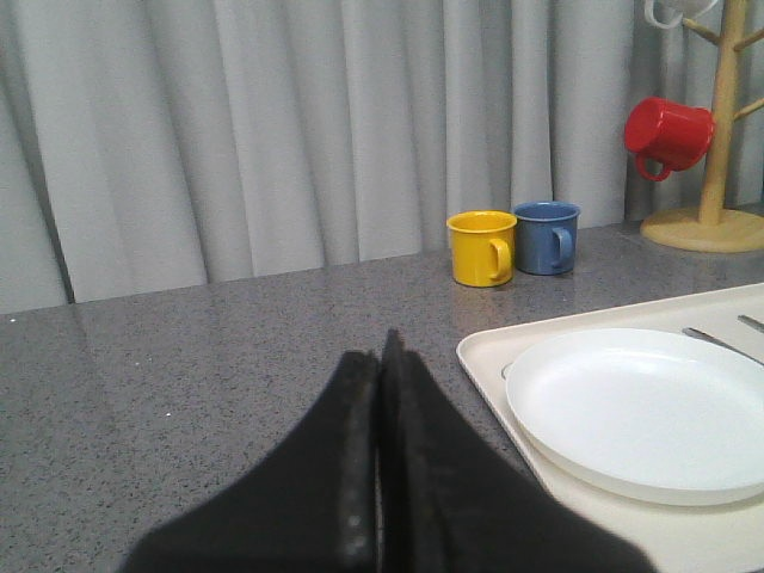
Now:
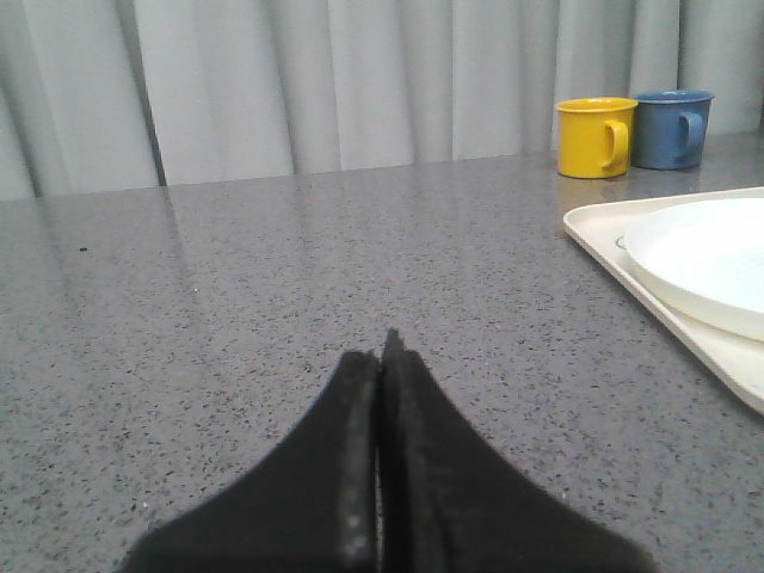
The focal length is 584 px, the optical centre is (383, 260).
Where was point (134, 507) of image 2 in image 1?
out of view
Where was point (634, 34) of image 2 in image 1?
[512, 145]
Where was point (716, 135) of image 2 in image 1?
[588, 228]
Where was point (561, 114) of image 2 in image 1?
[452, 231]
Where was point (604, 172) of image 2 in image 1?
[493, 282]
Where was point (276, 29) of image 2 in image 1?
[184, 150]
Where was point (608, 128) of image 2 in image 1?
[492, 246]
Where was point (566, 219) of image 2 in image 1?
[458, 350]
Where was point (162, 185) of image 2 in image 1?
[71, 302]
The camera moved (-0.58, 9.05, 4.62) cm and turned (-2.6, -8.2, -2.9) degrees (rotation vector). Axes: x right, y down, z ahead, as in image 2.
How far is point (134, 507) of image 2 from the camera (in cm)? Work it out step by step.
Same point in image 1: out of view, so can't triangulate
Depth ≈ 22.1 cm
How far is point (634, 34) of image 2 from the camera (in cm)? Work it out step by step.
Same point in image 1: (512, 145)
Lens distortion: small
Corrected for the turn = (512, 145) rotated by (2.6, 8.2, 2.9) degrees = (612, 121)
Parallax in y = 121 - 34 = 87 px
Pixels from centre = 121 - 260 = -139 px
Depth = (focal length · move down - pixels from centre · move ahead) / parallax = (584 · 9.05 - (-139) · 4.62) / 87 = (5285.2 - (-642.18)) / 87 = 5927.38 / 87 = 68.1 cm
